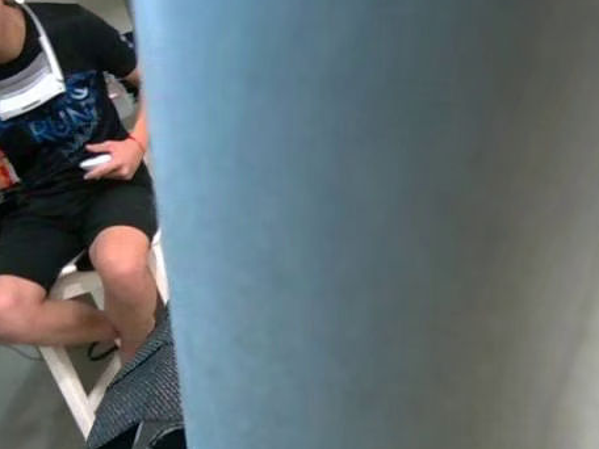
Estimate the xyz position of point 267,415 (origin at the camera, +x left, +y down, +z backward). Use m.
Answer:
(0.004, 0.023, -0.063)

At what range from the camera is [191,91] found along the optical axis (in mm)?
50

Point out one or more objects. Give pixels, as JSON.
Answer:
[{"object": "person", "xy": [32, 122]}]

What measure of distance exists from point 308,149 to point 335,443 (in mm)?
35

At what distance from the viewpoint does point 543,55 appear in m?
0.045

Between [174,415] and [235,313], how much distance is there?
2.4 cm

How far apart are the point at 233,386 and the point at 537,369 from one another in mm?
33

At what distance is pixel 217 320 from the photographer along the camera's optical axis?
5.9cm

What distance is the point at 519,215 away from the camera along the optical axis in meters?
0.049

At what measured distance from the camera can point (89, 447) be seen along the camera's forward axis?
0.074 metres

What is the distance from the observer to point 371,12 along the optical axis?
0.044 m

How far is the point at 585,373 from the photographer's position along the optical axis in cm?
5.7

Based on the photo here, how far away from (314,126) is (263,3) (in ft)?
0.037

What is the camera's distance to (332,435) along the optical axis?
61mm

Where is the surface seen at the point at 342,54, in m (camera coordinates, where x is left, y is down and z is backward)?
(-0.004, -0.014, -0.044)
